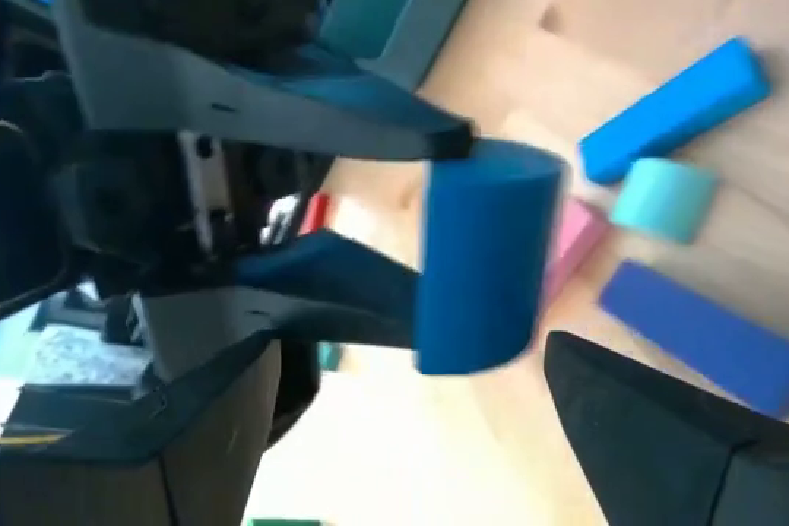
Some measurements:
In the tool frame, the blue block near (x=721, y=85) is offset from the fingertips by 12.6cm right, 6.0cm up and 10.4cm forward.
